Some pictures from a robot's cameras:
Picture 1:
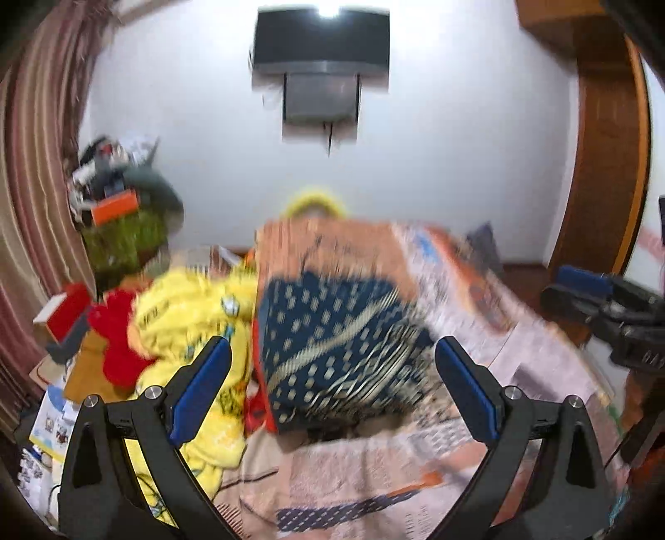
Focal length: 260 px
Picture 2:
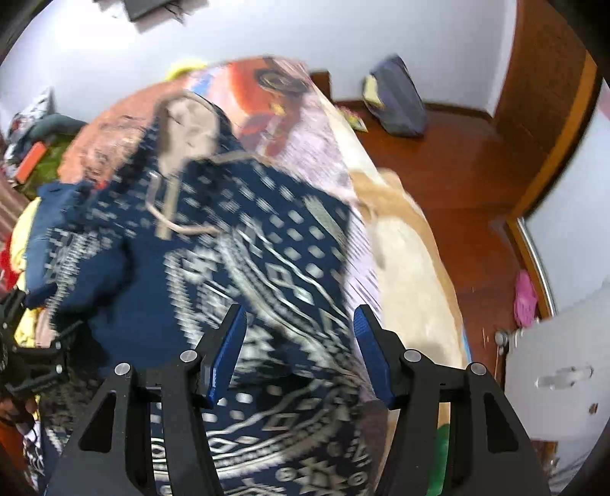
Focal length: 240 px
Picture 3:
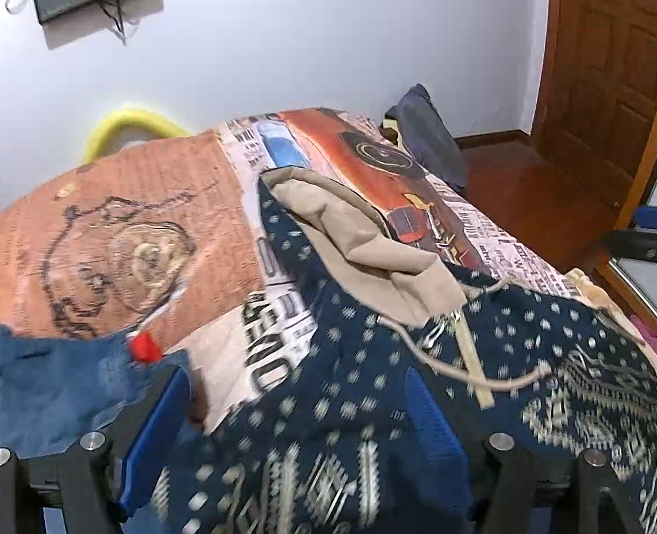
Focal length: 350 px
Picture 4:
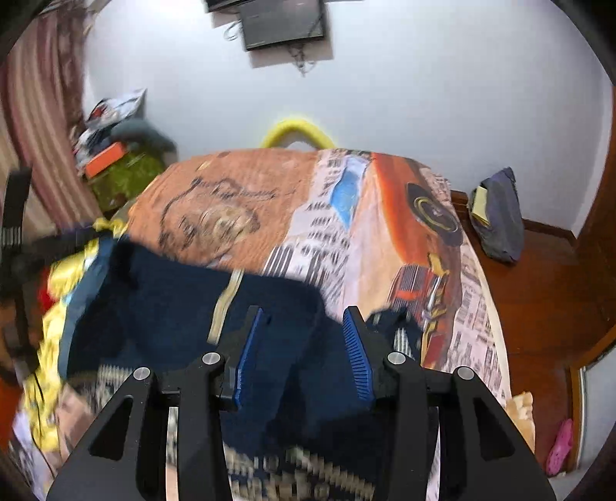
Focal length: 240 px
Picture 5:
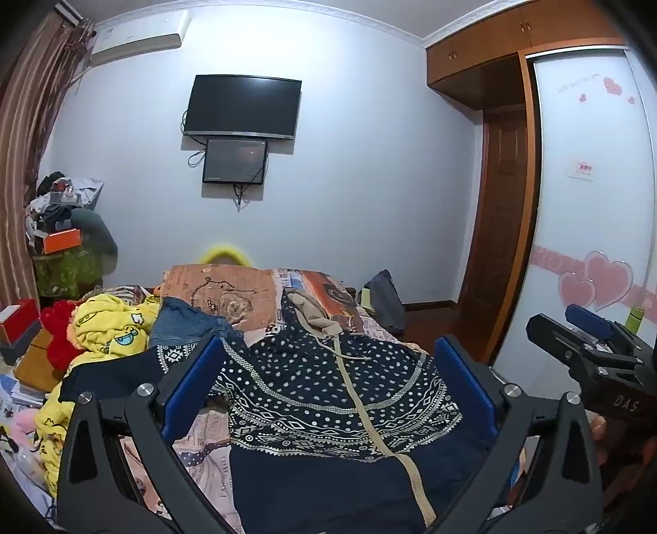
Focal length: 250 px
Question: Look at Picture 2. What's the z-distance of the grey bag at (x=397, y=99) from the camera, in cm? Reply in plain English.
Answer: Judging by eye, the grey bag at (x=397, y=99) is 97.4 centimeters from the camera.

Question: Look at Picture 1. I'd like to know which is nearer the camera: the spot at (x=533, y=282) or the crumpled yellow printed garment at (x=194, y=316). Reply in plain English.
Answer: Of the spot at (x=533, y=282) and the crumpled yellow printed garment at (x=194, y=316), the shallower in depth is the crumpled yellow printed garment at (x=194, y=316).

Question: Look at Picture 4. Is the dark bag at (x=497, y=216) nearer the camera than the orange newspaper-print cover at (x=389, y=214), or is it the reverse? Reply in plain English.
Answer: Comparing the dark bag at (x=497, y=216) with the orange newspaper-print cover at (x=389, y=214), the nearer to the camera is the orange newspaper-print cover.

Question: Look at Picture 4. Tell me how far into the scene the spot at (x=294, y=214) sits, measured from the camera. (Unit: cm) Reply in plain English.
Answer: The spot at (x=294, y=214) lies at roughly 42.9 centimeters from the camera.

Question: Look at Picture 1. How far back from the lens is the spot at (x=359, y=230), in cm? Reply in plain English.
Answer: The distance from the camera to the spot at (x=359, y=230) is 81.4 centimeters.

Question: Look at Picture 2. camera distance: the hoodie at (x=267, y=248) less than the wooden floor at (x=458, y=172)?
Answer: Yes.

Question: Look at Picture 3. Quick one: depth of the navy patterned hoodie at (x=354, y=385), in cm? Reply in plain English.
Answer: From the lens, the navy patterned hoodie at (x=354, y=385) is about 25.3 centimeters away.

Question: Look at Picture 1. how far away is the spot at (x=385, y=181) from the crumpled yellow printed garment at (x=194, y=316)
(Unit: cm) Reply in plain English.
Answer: Between the crumpled yellow printed garment at (x=194, y=316) and the spot at (x=385, y=181), the distance is 131.0 centimeters.

